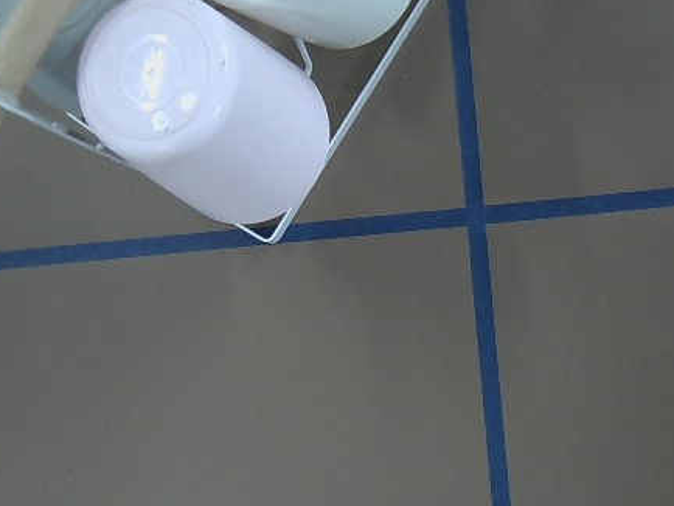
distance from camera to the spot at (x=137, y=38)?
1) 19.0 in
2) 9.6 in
2
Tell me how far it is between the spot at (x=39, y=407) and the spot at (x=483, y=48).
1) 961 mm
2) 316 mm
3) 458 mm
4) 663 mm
2
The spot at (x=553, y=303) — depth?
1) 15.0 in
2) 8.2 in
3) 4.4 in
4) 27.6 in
1
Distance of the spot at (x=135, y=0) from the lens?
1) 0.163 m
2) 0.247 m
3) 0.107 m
2
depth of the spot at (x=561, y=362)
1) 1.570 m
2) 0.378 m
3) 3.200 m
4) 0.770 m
2
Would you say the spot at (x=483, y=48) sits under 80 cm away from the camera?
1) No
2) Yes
2
